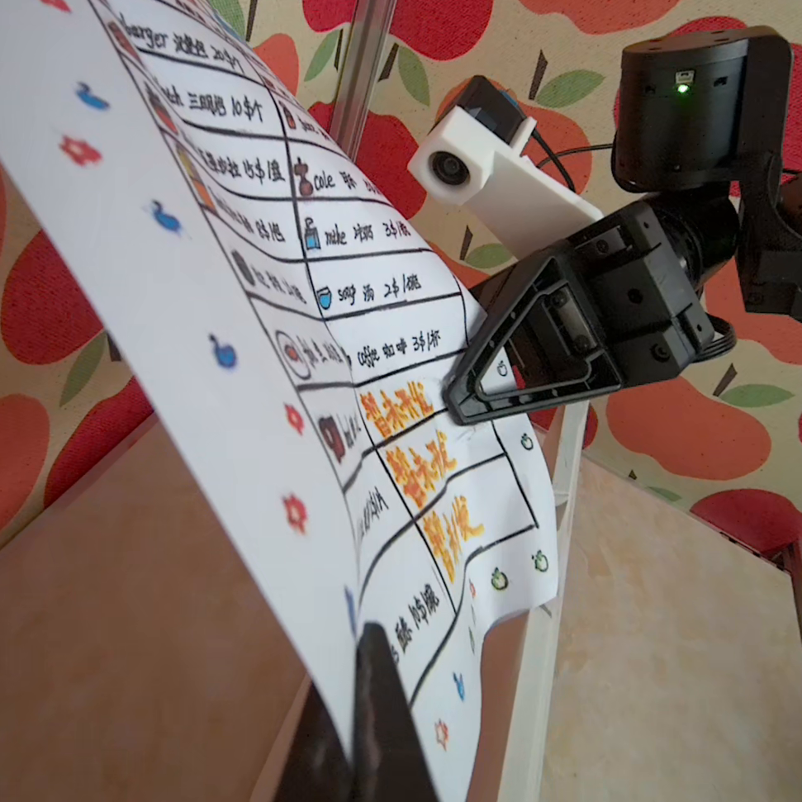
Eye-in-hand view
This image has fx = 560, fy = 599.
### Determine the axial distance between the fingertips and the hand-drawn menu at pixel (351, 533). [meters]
Roughly 0.008 meters ahead of the tips.

